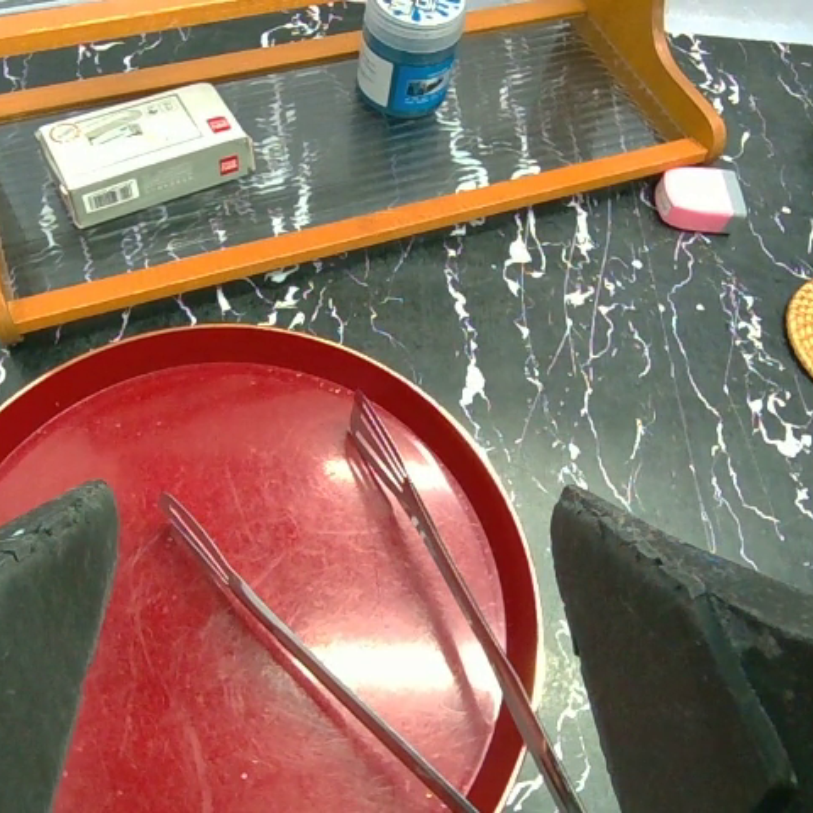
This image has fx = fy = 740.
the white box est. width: 5.9 centimeters.
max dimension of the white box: 11.1 centimeters.
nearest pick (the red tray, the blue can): The red tray.
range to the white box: 42.4 centimeters.
